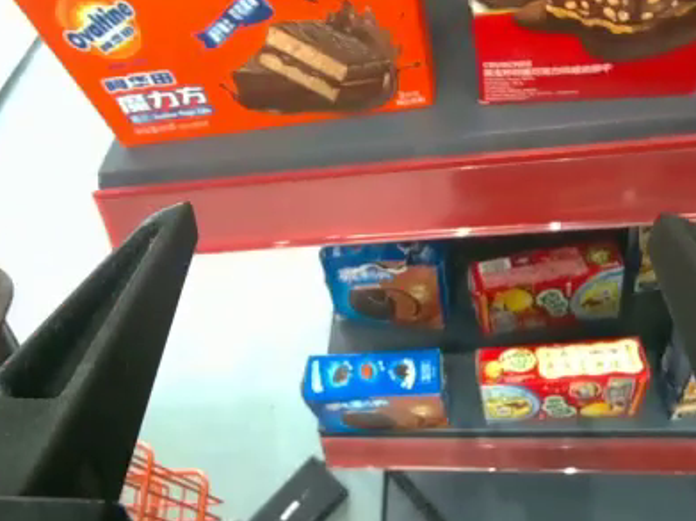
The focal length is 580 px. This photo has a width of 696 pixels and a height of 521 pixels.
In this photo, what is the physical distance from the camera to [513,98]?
0.270 meters

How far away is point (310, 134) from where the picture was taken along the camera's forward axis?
0.958 ft

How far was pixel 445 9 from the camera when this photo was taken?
327 mm

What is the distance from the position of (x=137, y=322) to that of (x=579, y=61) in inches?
8.78

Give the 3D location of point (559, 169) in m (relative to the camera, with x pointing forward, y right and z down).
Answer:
(0.258, 0.096, -0.041)

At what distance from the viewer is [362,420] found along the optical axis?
58.1cm

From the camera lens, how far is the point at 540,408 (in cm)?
55.0

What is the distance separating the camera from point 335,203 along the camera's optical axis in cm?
28.7

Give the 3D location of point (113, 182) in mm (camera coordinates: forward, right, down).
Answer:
(312, -123, -41)

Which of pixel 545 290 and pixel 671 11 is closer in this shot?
pixel 671 11

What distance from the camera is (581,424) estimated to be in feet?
1.830

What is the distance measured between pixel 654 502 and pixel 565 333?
41.6 cm

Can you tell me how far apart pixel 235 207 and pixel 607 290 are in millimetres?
424

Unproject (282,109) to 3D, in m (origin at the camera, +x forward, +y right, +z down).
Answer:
(0.292, -0.032, -0.075)

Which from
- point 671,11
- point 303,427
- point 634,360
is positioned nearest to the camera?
point 671,11

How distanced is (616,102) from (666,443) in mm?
419

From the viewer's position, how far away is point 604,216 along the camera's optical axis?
0.862ft

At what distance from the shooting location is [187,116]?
0.986ft

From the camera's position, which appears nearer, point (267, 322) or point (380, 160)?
point (380, 160)

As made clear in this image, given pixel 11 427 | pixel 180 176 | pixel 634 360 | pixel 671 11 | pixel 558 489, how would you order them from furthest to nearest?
pixel 558 489, pixel 634 360, pixel 180 176, pixel 671 11, pixel 11 427

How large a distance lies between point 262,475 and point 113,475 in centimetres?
112.7

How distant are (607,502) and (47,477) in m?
0.951

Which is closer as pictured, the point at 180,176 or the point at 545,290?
the point at 180,176
